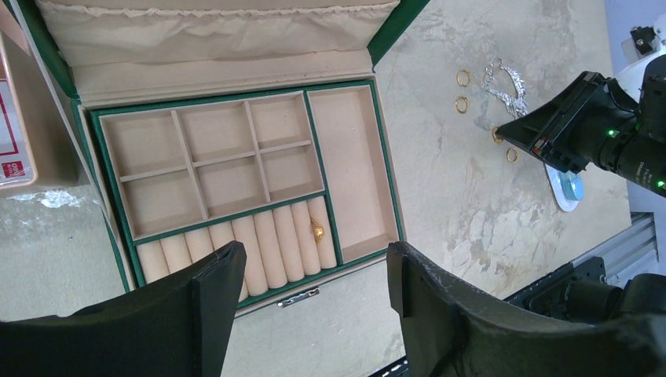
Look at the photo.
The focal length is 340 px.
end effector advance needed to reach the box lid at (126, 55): 11.9 cm
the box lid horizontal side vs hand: left
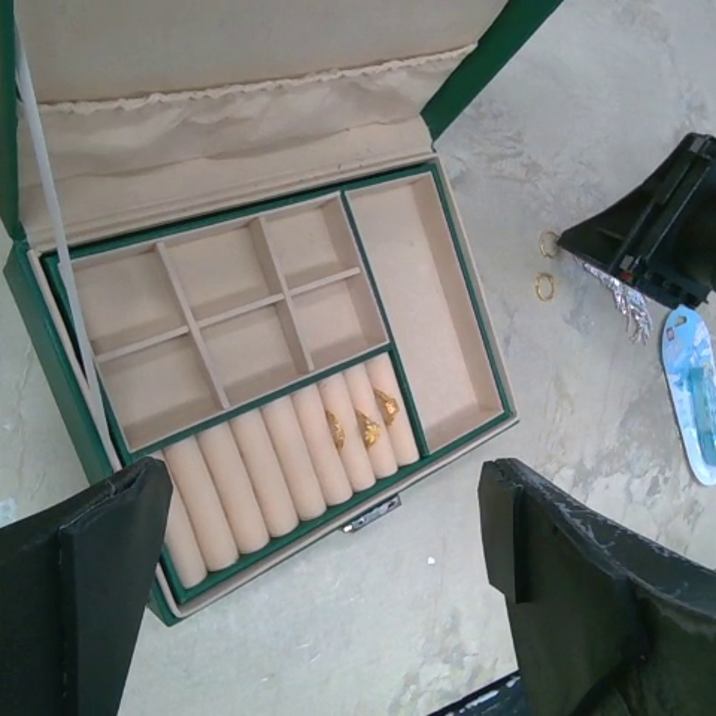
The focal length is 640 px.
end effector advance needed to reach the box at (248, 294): 15.6 cm
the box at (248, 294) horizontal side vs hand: left
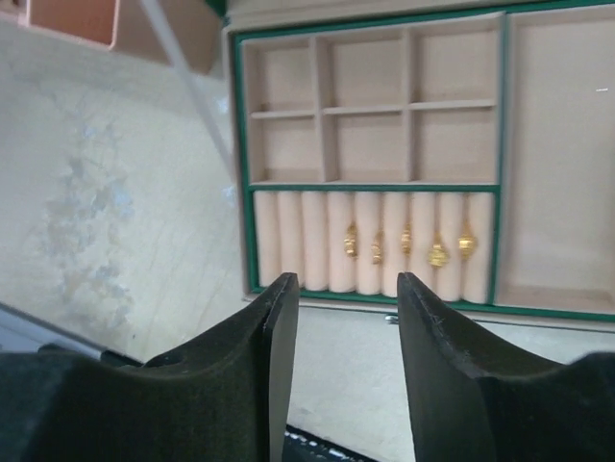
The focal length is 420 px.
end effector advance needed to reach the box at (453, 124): 11.1 cm
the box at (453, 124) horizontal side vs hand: right
